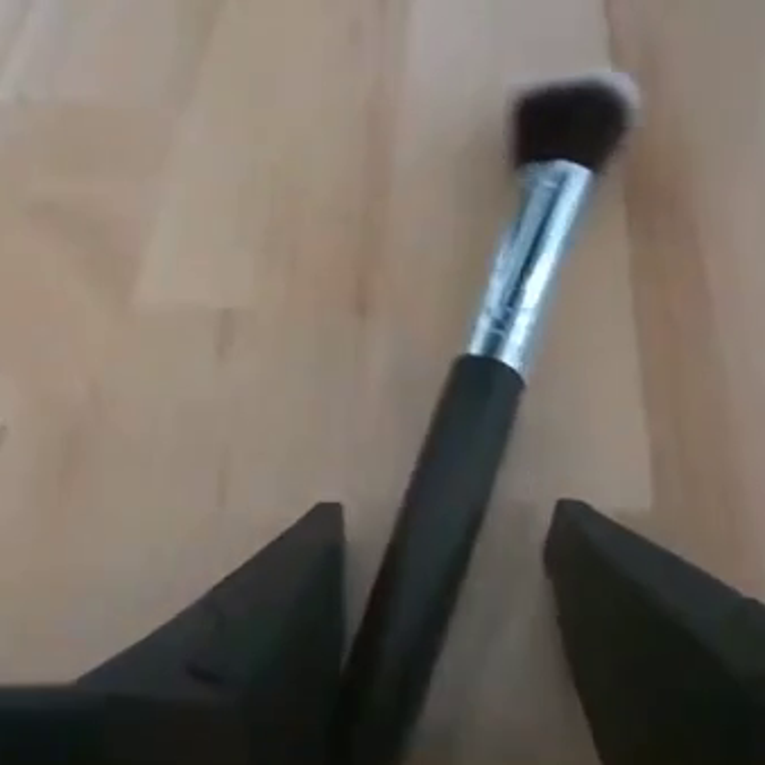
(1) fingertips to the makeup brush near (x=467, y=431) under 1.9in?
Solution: Yes
